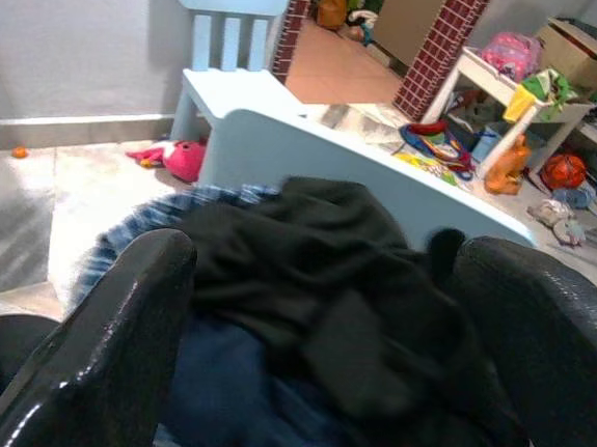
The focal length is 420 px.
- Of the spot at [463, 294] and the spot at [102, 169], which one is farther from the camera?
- The spot at [102, 169].
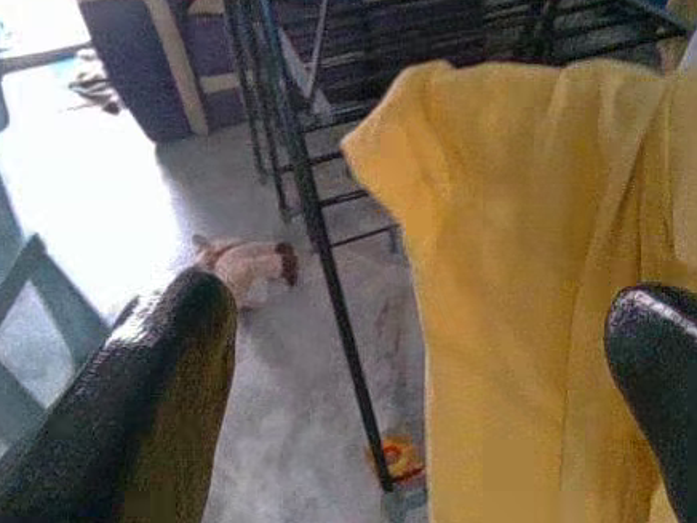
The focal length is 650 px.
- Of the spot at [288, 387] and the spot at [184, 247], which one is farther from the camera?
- The spot at [184, 247].
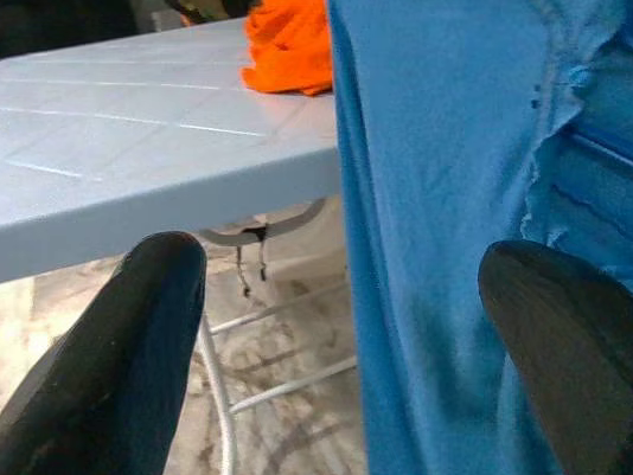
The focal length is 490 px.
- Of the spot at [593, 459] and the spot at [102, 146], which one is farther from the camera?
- The spot at [102, 146].
